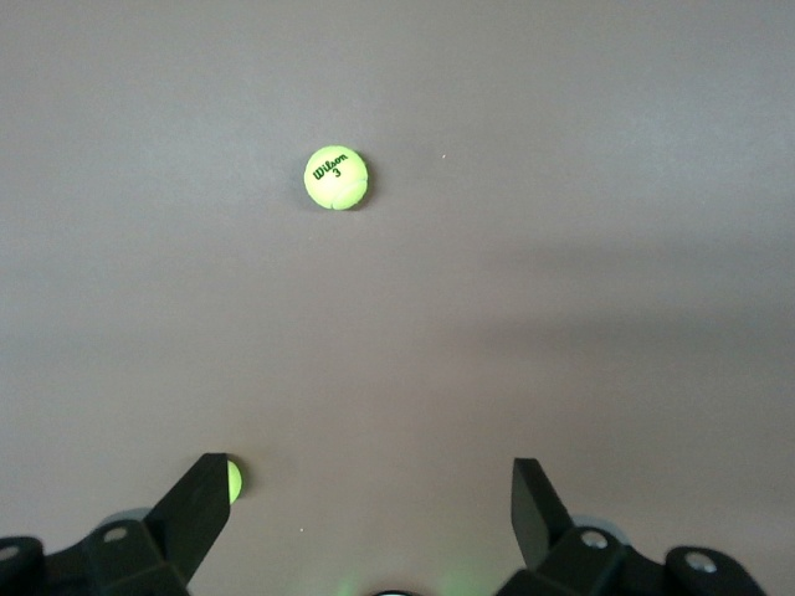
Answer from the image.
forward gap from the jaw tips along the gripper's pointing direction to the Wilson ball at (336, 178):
13.9 in
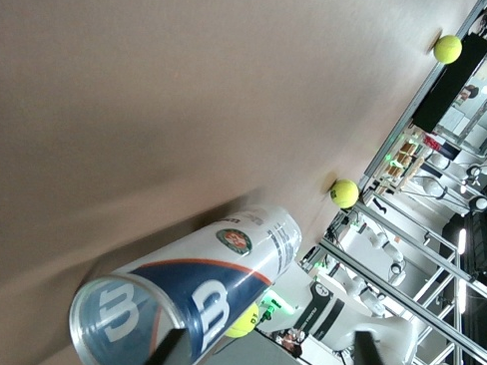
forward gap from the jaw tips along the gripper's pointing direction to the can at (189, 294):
1.7 in
